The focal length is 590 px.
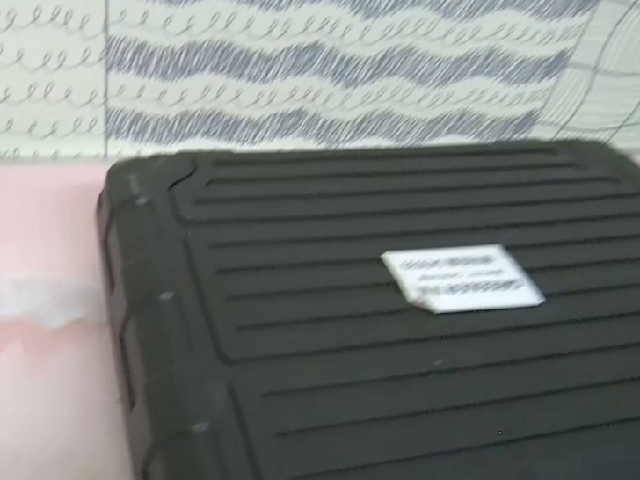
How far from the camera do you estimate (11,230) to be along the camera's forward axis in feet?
1.198

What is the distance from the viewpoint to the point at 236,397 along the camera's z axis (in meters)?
0.232

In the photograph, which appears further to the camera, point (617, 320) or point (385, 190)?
point (385, 190)

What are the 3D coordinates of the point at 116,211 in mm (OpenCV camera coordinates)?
(-107, -14, 294)

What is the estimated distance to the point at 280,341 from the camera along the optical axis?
0.260m

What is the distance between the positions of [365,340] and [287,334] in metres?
0.036

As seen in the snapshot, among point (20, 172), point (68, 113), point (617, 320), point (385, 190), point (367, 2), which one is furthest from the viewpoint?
point (367, 2)

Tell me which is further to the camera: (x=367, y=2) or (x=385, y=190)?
(x=367, y=2)

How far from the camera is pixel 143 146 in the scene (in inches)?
19.21

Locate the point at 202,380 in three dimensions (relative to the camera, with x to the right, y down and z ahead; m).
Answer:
(-0.049, 0.053, 0.232)

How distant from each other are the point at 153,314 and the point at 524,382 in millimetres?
165

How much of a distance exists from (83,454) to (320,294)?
13.7 cm

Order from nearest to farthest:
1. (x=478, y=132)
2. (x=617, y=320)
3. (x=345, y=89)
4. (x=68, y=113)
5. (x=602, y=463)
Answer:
(x=602, y=463)
(x=617, y=320)
(x=68, y=113)
(x=345, y=89)
(x=478, y=132)

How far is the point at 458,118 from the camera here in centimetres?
59.9

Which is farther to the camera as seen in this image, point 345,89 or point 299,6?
point 345,89

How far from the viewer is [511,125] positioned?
62.8 centimetres

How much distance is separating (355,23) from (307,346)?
0.312 m

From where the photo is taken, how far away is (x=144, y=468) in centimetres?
22.1

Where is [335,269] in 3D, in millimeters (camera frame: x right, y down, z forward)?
(4, 14, 304)

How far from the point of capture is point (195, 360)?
9.34 inches

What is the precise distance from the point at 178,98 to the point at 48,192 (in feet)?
0.428

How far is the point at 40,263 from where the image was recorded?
13.76 inches

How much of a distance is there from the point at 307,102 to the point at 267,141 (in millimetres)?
45
